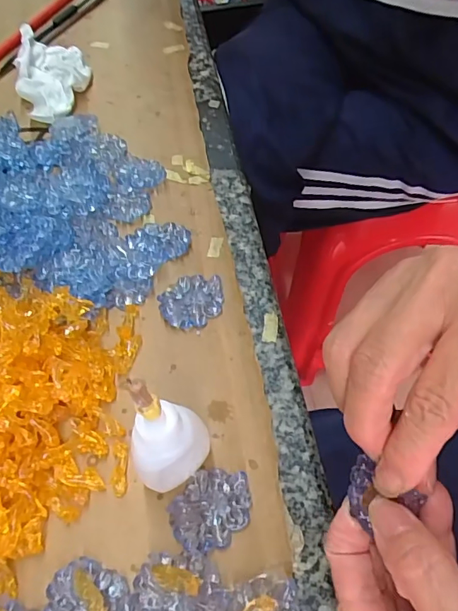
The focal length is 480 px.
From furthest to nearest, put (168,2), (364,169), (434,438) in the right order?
1. (364,169)
2. (168,2)
3. (434,438)

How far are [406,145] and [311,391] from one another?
0.588 m

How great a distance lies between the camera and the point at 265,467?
0.229m

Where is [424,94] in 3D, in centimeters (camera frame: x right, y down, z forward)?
(20.9, -22.5, 50.8)

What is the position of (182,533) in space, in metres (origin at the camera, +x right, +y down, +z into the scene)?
(-0.020, 0.100, 0.209)

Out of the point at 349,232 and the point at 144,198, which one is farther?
the point at 349,232

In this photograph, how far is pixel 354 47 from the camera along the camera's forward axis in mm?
505

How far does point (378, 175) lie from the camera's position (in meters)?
0.533

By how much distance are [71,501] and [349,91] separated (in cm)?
47.1

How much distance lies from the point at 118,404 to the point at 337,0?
49.9 cm

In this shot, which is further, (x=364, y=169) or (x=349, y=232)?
(x=349, y=232)

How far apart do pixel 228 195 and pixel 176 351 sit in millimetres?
124

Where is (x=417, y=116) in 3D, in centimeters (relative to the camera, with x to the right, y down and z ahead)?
(20.4, -20.5, 51.8)

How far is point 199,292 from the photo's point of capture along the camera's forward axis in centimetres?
27.6

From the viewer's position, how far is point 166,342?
0.264 meters

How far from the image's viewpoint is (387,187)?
1.808ft

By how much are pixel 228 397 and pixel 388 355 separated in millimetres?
105

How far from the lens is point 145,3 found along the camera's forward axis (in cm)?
44.3

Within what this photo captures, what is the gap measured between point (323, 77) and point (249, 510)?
445 mm

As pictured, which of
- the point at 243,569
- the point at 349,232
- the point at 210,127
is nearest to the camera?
the point at 243,569

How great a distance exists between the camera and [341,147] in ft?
1.656

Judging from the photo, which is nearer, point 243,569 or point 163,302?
point 243,569

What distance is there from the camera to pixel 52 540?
0.698 ft
